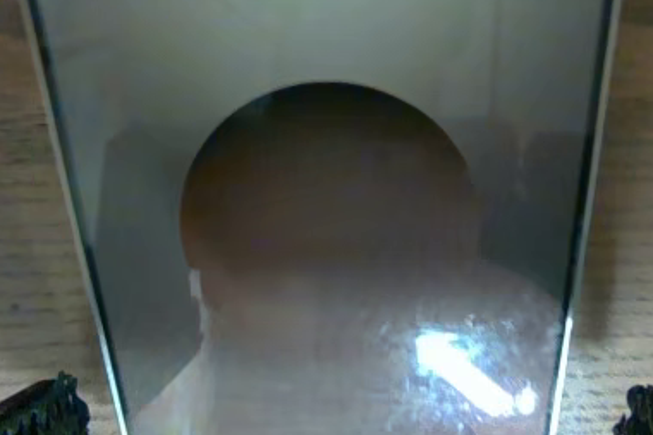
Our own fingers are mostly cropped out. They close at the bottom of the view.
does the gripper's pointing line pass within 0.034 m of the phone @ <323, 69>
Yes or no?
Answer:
No.
